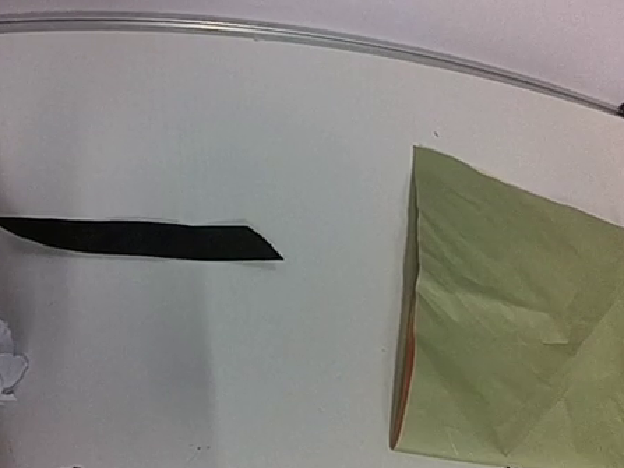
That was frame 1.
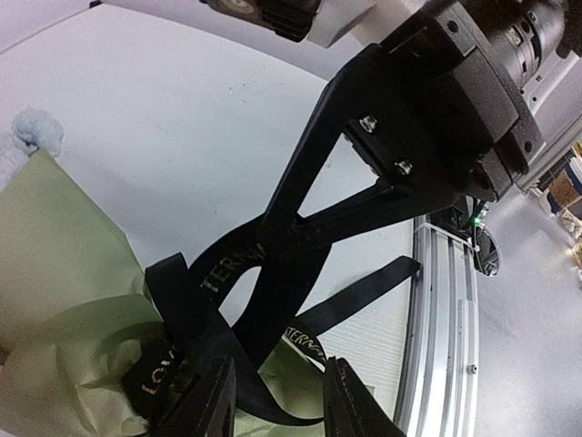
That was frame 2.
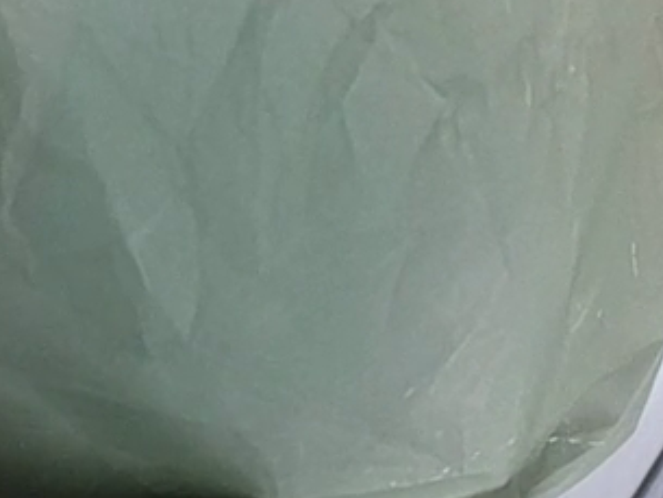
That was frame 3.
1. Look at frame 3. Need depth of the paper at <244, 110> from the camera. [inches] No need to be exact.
From the lens, the paper at <244, 110> is about 3 inches away.
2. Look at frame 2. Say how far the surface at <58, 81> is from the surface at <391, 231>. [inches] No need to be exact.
Between the surface at <58, 81> and the surface at <391, 231>, the distance is 19 inches.
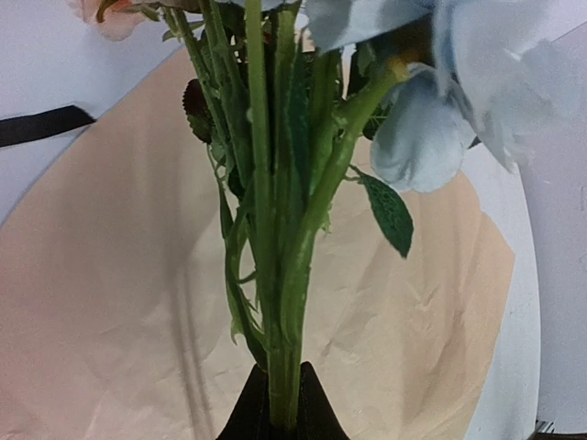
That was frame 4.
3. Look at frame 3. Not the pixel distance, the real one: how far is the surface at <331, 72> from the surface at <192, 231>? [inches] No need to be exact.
A straight line from the surface at <331, 72> to the surface at <192, 231> would be 1 inch long.
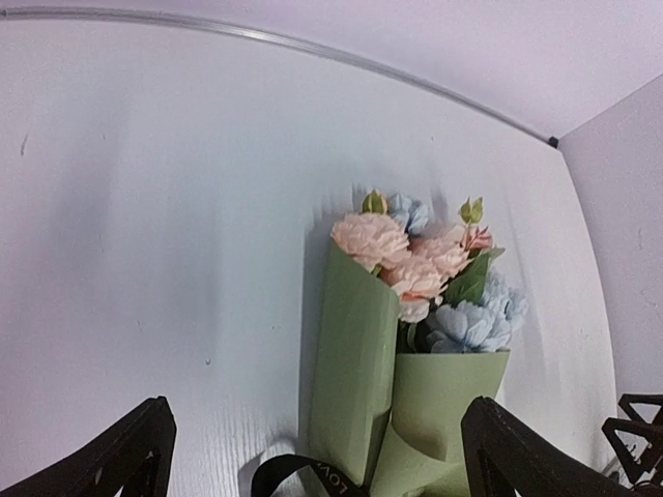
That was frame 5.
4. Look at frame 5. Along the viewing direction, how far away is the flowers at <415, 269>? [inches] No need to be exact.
The distance between the lens and the flowers at <415, 269> is 12 inches.
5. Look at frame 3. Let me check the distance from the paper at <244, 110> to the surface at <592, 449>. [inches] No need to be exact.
The vector from the paper at <244, 110> to the surface at <592, 449> has a length of 7 inches.
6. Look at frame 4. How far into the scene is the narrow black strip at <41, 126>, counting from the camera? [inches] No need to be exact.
Looking through the camera, the narrow black strip at <41, 126> is about 8 inches away.
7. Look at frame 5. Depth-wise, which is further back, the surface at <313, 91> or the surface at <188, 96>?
Between the surface at <313, 91> and the surface at <188, 96>, the greater distance from the camera belongs to the surface at <313, 91>.
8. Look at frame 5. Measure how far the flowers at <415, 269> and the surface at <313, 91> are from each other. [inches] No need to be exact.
distance from the flowers at <415, 269> to the surface at <313, 91> is roughly 10 inches
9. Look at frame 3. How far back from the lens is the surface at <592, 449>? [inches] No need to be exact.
The distance between the lens and the surface at <592, 449> is 9 inches.
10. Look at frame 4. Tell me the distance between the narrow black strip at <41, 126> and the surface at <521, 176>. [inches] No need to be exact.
The narrow black strip at <41, 126> and the surface at <521, 176> are 29 inches apart.
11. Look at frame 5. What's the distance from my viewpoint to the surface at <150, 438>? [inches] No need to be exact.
The camera's distance to the surface at <150, 438> comes out to 3 inches.
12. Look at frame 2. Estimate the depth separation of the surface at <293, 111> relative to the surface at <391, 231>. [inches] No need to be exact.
Subtracting the depth of the surface at <391, 231> from that of the surface at <293, 111> gives 3 inches.
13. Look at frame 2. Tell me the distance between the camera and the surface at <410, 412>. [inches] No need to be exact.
Relative to the camera, the surface at <410, 412> sits at a depth of 9 inches.
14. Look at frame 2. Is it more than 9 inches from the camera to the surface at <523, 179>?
Yep
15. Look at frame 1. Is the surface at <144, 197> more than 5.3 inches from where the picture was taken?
Yep
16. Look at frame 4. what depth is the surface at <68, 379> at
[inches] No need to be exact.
The surface at <68, 379> is at a depth of 7 inches.
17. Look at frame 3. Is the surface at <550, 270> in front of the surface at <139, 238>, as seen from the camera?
Nope
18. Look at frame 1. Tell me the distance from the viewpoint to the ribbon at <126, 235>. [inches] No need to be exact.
The estimated depth of the ribbon at <126, 235> from the camera is 12 inches.
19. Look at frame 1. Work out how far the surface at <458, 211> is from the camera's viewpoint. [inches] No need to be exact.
The z-distance from the camera to the surface at <458, 211> is 15 inches.
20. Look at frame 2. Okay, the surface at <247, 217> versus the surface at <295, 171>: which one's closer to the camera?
Between the surface at <247, 217> and the surface at <295, 171>, the lens is nearest to the surface at <295, 171>.
